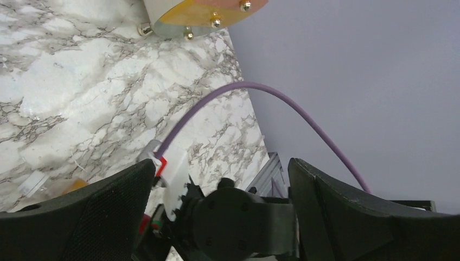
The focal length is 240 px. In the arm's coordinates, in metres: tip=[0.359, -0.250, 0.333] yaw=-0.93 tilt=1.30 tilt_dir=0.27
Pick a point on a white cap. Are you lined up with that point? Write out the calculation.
White cap: pixel (31, 185)
Spot straight below the gripper: (48, 178)
Offset right in the picture: about -0.018 m
Offset up in the picture: about -0.009 m
Picture right, in the arm's axes = (cos(yaw), sin(yaw)) = (cos(-0.93), sin(-0.93)) = (0.598, -0.802)
Picture up, in the arm's axes = (-sin(yaw), cos(yaw)) = (0.802, 0.598)
Move = offset right * picture right + offset up * picture up = -0.018 * (0.598, -0.802) + (-0.009) * (0.802, 0.598) = (-0.018, 0.009) m
Goal = tip + move = (0.359, -0.250) + (-0.018, 0.009) = (0.341, -0.241) m
Distance to move = sqrt((-0.018)^2 + 0.009^2) = 0.02012 m
Lined up (within 0.02 m)? 0.02012 >= 0.02, so no
